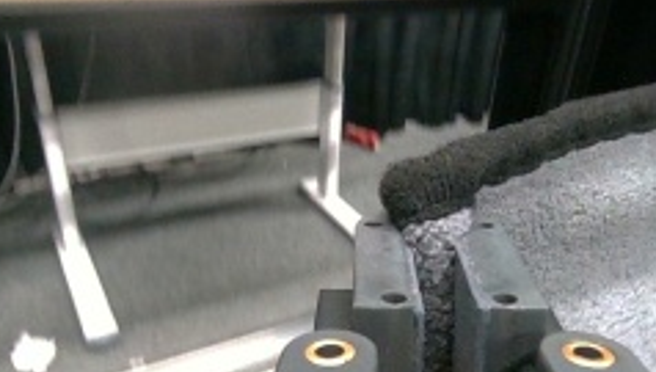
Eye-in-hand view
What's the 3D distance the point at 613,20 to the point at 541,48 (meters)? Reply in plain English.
I'd say 0.19 m.

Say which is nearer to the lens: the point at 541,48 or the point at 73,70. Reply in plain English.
Should be the point at 541,48.

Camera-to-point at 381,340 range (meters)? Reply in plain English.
0.08 m.

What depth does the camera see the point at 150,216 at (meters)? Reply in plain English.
Estimated at 1.76 m.

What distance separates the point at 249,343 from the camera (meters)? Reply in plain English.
The point at 249,343 sits about 1.27 m away.

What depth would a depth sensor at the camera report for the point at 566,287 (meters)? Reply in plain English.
0.12 m.

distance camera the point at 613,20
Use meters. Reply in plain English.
Around 1.38 m.

